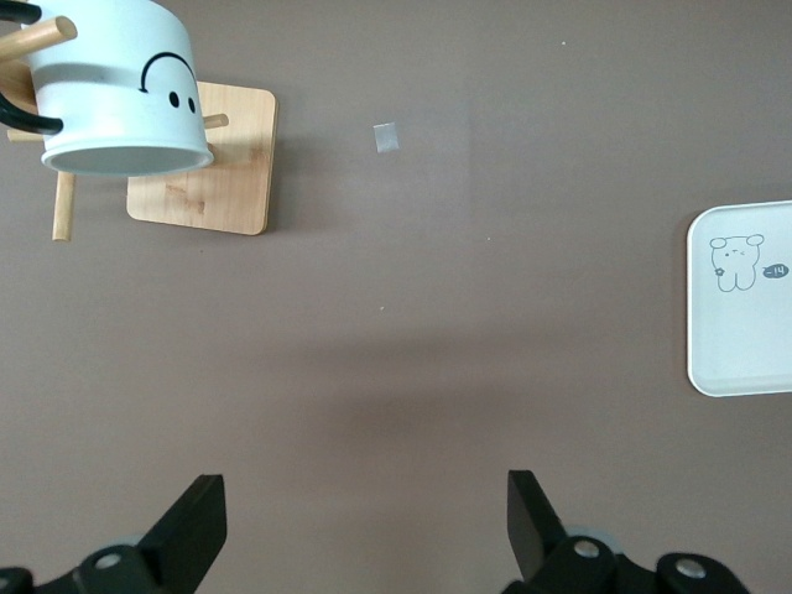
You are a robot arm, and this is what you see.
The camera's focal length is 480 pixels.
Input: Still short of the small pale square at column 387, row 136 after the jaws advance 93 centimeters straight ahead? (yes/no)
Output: no
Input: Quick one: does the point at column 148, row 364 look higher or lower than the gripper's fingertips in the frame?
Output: The point at column 148, row 364 is higher in the frame.
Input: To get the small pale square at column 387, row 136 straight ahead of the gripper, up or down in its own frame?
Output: It's up in the gripper's frame.
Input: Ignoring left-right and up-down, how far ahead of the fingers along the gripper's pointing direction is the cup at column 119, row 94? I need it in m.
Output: Around 0.114 meters forward.
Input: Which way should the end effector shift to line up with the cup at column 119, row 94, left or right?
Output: My answer: left.
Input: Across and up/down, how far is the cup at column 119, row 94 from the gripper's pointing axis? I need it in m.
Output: Move the gripper 0.146 meters left and 0.168 meters up.
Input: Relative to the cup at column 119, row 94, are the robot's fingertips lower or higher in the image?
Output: The robot's fingertips are lower in the image.
